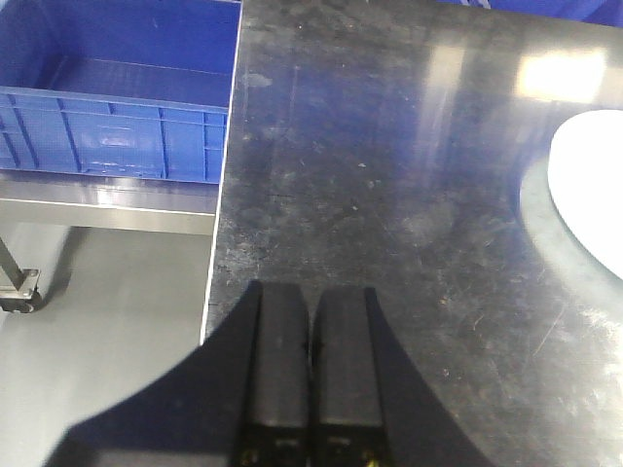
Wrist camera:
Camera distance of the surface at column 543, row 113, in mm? 403
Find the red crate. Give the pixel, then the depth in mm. not in the image
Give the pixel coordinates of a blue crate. column 108, row 135
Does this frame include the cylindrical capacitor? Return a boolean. false
